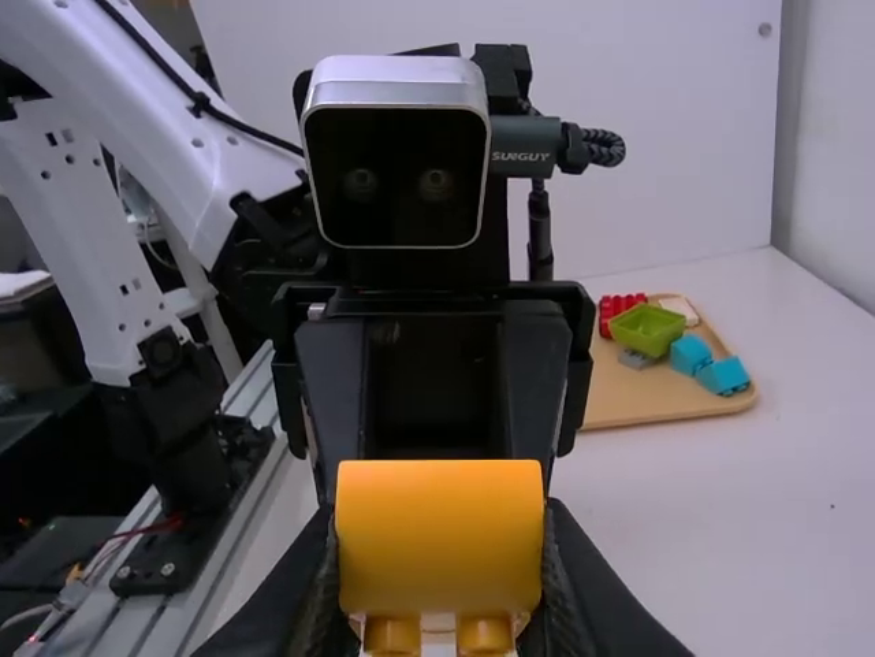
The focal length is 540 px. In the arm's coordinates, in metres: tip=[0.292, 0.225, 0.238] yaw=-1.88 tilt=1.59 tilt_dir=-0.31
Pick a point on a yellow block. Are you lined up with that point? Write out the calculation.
Yellow block: pixel (439, 537)
Spot straight below the gripper: (443, 531)
Error right in the image ≈ 0.002 m
Error up in the image ≈ -0.013 m
Image right, in the arm's axes = (cos(yaw), sin(yaw)) = (cos(-1.88), sin(-1.88)) = (-0.304, -0.953)
Image up, in the arm's axes = (-sin(yaw), cos(yaw)) = (0.953, -0.304)
Move = error right · image right + error up · image up = 0.002 · (-0.304, -0.953) + (-0.013) · (0.953, -0.304) = (-0.013, 0.002) m
Goal = tip + move = (0.292, 0.225) + (-0.013, 0.002) = (0.279, 0.227) m
Distance to move = √((-0.013)² + 0.002²) = 0.013 m
Lined up (within 0.02 m)? 0.013 < 0.02, so yes
